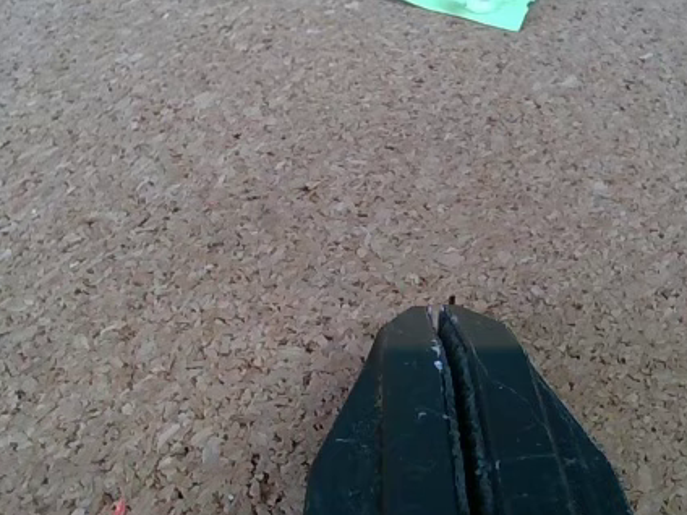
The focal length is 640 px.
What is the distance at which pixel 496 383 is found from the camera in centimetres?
7.5

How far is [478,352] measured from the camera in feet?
0.271

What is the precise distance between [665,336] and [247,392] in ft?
0.238

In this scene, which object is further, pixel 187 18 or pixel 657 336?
pixel 187 18

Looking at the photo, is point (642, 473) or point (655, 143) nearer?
point (642, 473)

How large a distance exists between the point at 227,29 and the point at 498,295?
102 mm

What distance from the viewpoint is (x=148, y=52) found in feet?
0.530

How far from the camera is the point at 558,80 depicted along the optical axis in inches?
6.15

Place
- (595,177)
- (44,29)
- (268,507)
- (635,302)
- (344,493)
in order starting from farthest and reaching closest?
(44,29)
(595,177)
(635,302)
(268,507)
(344,493)

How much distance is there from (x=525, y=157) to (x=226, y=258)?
0.221ft

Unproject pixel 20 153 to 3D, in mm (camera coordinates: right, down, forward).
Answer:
(-68, -22, 138)

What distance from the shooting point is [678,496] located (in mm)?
92

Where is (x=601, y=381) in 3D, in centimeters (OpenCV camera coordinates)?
(4.3, 2.1, 10.4)

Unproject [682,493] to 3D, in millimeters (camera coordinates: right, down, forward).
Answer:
(51, 35, 92)

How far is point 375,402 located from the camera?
80 mm

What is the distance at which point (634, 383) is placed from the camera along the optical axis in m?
0.104

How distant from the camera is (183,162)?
13.6 cm

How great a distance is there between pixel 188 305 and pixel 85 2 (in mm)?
107

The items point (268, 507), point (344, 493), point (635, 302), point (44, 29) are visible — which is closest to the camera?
point (344, 493)

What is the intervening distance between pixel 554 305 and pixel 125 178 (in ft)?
0.289

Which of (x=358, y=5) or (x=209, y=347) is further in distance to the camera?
(x=358, y=5)

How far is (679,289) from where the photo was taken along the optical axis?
4.56 inches

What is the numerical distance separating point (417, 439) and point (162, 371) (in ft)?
0.172
